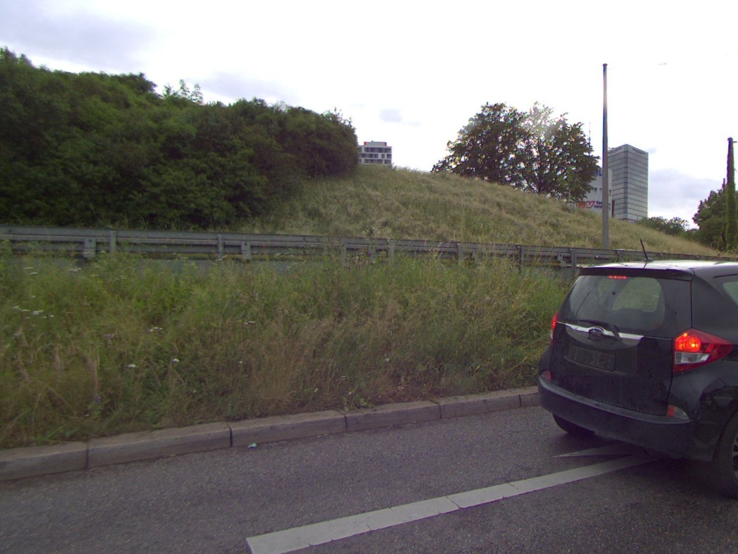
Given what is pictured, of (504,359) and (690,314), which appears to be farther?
(504,359)

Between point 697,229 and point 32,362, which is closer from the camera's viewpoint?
point 32,362

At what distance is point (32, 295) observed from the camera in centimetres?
594

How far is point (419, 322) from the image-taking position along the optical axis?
677 centimetres

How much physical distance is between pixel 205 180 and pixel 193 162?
2.81ft

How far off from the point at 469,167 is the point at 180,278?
48313 mm

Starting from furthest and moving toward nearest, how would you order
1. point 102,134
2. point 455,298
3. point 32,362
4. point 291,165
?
point 291,165
point 102,134
point 455,298
point 32,362

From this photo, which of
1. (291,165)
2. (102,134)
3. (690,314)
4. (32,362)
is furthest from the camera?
(291,165)

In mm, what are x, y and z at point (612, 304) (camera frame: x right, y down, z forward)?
(1813, 197, 3870)

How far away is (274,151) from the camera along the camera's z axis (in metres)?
27.4

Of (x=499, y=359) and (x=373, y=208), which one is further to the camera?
(x=373, y=208)

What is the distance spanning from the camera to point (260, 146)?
25992mm

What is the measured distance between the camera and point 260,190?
25.5 metres

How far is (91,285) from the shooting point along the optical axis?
20.6 ft

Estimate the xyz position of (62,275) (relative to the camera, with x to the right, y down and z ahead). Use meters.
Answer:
(-3.39, -0.02, 6.34)

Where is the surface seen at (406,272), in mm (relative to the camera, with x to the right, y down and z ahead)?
(546, -54, 7614)

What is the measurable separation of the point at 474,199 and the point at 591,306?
3162cm

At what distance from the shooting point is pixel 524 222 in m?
32.0

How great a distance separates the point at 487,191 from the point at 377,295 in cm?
3366

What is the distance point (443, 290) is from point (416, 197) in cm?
2454

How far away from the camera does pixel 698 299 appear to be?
11.4 feet

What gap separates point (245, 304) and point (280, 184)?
24.6m

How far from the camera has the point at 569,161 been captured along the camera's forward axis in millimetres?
48287
